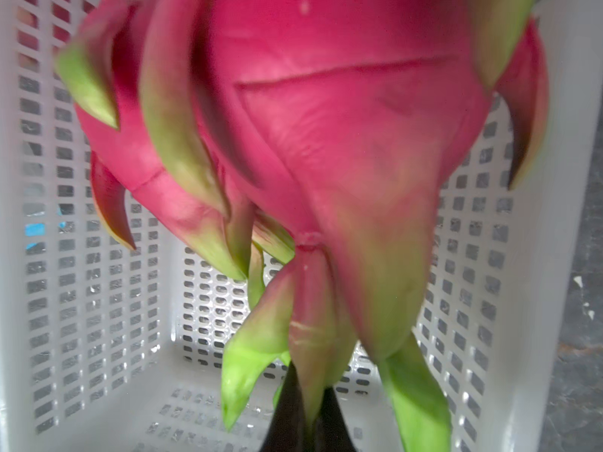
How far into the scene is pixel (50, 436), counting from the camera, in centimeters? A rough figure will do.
16 cm.
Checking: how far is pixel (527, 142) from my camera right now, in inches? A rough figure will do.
3 in.
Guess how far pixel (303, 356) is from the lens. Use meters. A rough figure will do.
0.07 m.
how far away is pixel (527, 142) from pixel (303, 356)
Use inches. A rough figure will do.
4 in.
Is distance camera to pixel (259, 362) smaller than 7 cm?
No.
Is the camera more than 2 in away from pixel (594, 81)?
Yes.
